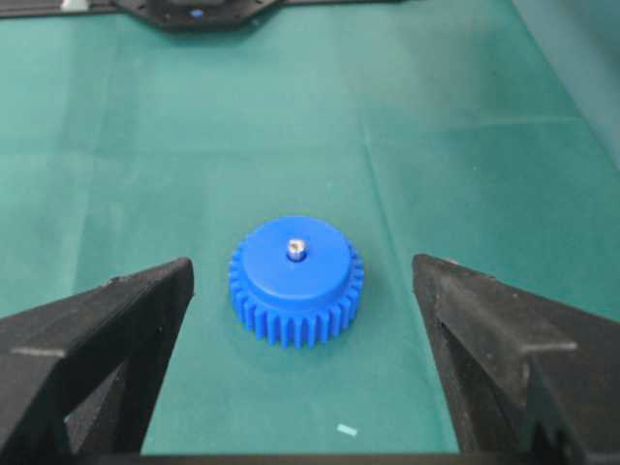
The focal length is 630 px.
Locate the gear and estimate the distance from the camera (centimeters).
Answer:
(295, 280), 39.3 centimeters

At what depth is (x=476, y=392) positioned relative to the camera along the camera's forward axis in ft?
0.413

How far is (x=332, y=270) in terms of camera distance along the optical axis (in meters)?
0.400

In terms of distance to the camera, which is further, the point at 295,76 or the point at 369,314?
the point at 295,76

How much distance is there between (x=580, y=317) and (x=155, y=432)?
1.019 ft

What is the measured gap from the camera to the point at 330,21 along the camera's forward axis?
0.663 metres

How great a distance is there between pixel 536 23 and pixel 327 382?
471mm

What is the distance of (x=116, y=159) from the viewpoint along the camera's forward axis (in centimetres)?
51.6

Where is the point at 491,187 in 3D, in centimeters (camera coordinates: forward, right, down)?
(50.2, 14.8, -4.3)

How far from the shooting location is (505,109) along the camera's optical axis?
56.9 centimetres

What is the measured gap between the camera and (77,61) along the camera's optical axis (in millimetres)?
608

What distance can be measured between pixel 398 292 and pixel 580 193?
18.4 centimetres

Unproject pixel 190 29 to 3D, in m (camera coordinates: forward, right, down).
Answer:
(0.640, -0.118, -0.216)

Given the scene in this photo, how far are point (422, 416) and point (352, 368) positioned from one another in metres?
0.052

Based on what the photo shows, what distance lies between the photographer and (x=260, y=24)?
2.154ft

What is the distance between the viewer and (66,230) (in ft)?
1.523

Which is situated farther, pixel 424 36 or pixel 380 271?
pixel 424 36

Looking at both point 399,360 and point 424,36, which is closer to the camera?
point 399,360
